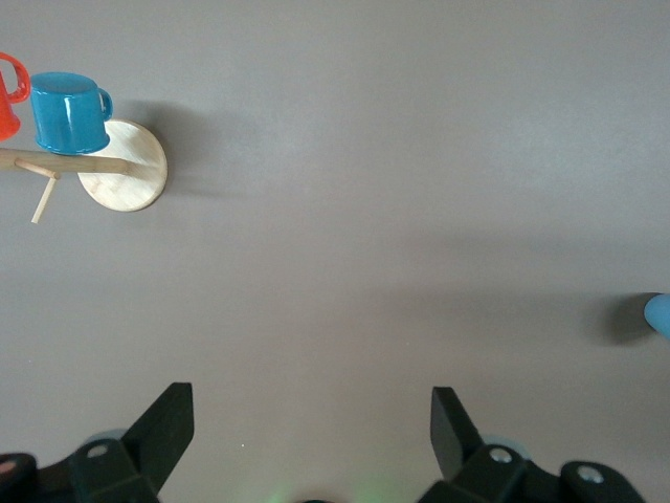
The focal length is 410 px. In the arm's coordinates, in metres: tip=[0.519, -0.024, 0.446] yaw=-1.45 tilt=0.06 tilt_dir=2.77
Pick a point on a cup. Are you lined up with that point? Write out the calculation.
Cup: pixel (70, 107)
Where the gripper would land: (340, 255)
Offset right in the picture ≈ -0.284 m
Offset up in the picture ≈ 0.187 m
Picture right, in the arm's axes = (cos(yaw), sin(yaw)) = (cos(-1.45), sin(-1.45)) = (0.121, -0.993)
Picture up, in the arm's axes = (-sin(yaw), cos(yaw)) = (0.993, 0.121)
Move = offset right * picture right + offset up * picture up = -0.284 * (0.121, -0.993) + 0.187 * (0.993, 0.121) = (0.151, 0.305) m
Target = tip + move = (0.519, -0.024) + (0.151, 0.305) = (0.670, 0.281) m
Distance to move = sqrt(0.151^2 + 0.305^2) = 0.340 m
Lined up (within 0.02 m)? 0.340 >= 0.02, so no
